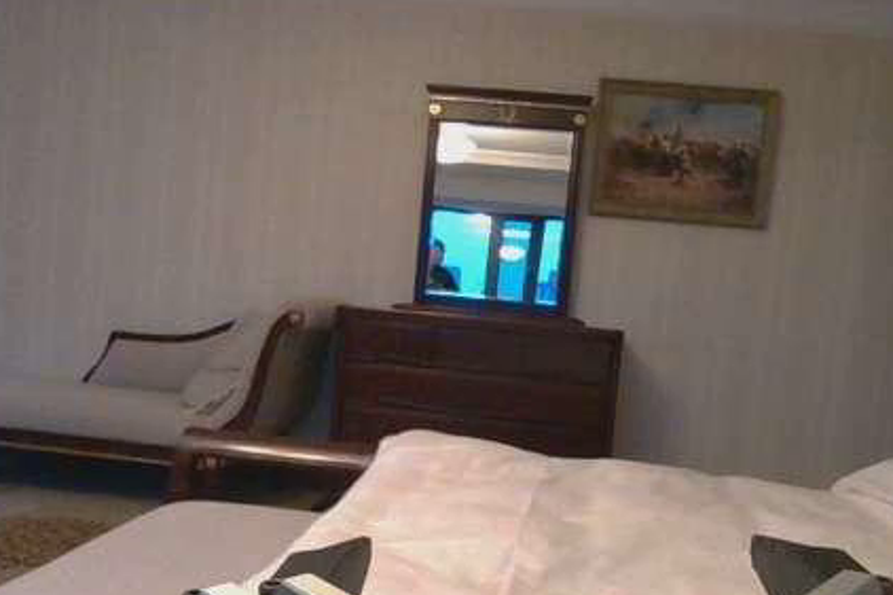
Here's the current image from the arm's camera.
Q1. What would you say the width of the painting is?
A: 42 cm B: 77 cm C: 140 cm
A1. B

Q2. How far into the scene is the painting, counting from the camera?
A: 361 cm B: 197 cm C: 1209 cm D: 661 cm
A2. A

